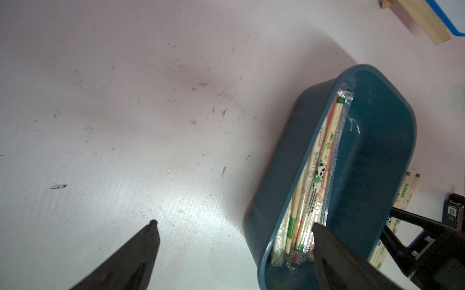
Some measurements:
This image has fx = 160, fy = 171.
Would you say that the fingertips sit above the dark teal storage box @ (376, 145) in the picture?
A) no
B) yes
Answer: A) no
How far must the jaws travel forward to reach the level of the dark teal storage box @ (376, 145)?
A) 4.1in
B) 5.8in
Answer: B) 5.8in
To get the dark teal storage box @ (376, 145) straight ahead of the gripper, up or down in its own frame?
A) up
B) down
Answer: B) down
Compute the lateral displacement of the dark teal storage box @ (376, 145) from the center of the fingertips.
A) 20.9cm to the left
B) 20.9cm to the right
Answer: B) 20.9cm to the right
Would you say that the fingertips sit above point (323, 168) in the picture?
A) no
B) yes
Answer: A) no
